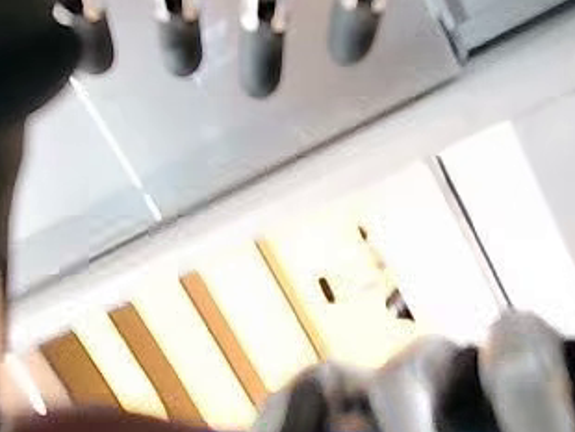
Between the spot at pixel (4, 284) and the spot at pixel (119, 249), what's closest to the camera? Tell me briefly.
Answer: It's the spot at pixel (4, 284).
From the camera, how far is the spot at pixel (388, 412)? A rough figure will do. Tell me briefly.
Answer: It's 12 centimeters away.
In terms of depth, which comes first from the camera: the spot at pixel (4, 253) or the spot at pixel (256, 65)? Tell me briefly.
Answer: Looks like the spot at pixel (4, 253).
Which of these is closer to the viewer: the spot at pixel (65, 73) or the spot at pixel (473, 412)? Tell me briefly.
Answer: The spot at pixel (65, 73) is in front.
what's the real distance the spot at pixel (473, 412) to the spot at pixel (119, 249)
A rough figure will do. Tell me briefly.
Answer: Around 35 centimeters.
